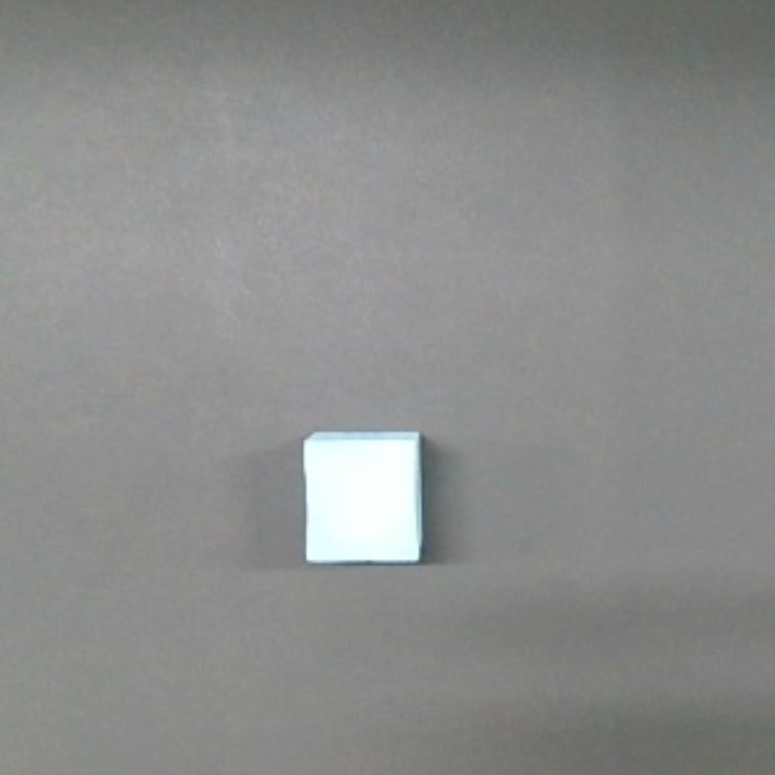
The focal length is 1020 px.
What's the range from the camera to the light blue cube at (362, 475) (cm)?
52.8 cm

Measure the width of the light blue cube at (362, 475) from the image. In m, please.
0.059 m

